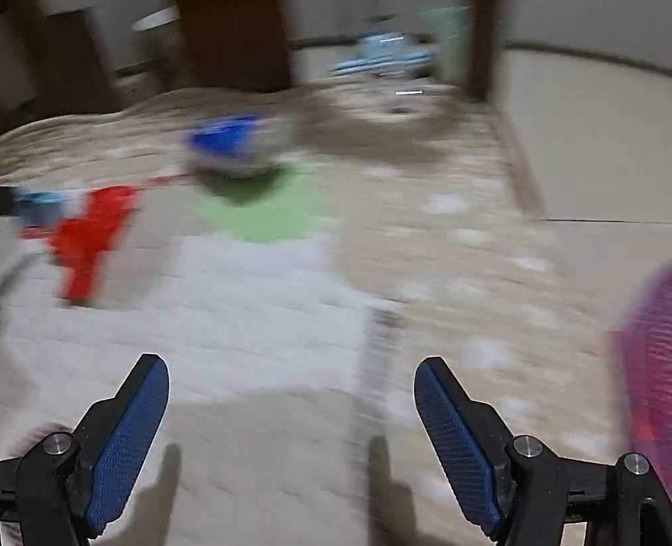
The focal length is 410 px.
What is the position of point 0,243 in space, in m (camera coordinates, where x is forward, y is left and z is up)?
(0.245, 0.264, 0.020)

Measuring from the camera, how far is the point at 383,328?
0.606 ft

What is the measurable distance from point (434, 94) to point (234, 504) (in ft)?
0.976

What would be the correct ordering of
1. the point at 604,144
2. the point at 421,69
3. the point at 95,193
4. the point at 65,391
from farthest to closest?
1. the point at 421,69
2. the point at 604,144
3. the point at 95,193
4. the point at 65,391

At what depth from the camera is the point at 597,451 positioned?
131mm

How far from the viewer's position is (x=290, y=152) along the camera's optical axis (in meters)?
0.282

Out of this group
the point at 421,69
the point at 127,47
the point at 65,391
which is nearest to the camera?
the point at 65,391

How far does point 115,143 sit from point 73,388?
224mm

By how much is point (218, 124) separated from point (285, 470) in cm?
21.6

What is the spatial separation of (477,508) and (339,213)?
0.183m

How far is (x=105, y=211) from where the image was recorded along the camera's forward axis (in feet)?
0.764

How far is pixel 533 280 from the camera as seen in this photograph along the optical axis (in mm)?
186

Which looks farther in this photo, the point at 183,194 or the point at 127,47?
the point at 127,47

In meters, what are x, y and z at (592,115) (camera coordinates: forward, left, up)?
(1.028, -0.814, 0.468)

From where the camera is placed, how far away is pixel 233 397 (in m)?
0.169

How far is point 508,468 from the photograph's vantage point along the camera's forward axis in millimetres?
72

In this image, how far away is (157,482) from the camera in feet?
0.472

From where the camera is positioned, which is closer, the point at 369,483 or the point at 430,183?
the point at 369,483

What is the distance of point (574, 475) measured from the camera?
0.070 metres

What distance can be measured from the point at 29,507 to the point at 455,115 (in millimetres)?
307

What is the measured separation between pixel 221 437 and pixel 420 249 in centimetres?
13.2

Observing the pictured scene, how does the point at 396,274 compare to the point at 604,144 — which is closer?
the point at 396,274

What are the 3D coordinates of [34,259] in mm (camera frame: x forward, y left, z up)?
(231, 209, 7)
